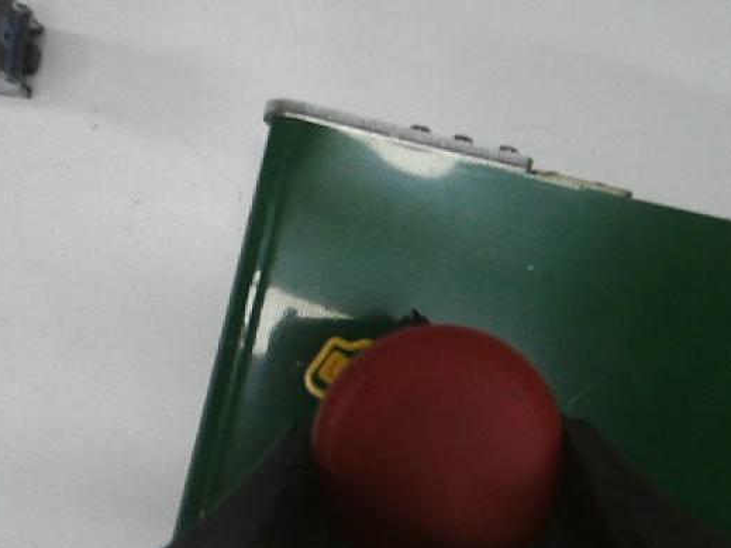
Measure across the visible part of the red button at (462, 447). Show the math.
Physical size ≈ 3.9 cm
Edges: (323, 482), (559, 423)
Apparent size = √((559 − 323)² + (482 − 423)²) = 243 px
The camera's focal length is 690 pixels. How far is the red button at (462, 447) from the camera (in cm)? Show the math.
Depth = focal length × physical size ÷ apparent size = 690 × 3.9 ÷ 243 = 11.1 cm
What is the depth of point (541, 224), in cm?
21.1
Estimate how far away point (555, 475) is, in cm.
11.1
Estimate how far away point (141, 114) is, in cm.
26.7
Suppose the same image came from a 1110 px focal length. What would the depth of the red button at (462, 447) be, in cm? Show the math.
Depth = focal length × physical size ÷ apparent size = 1110 × 3.9 ÷ 243 = 17.8 cm
